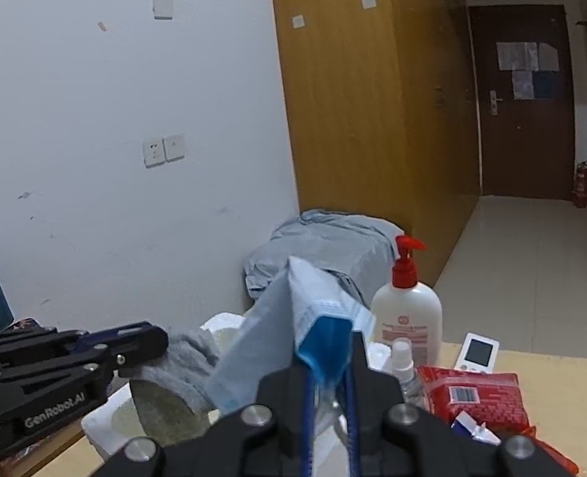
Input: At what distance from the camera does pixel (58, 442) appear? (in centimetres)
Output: 40.9
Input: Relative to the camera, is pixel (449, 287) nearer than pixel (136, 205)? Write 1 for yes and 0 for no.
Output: 0
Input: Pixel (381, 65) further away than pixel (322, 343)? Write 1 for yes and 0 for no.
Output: 1
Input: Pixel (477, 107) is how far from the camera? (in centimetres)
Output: 342.4
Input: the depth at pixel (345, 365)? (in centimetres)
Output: 10.1
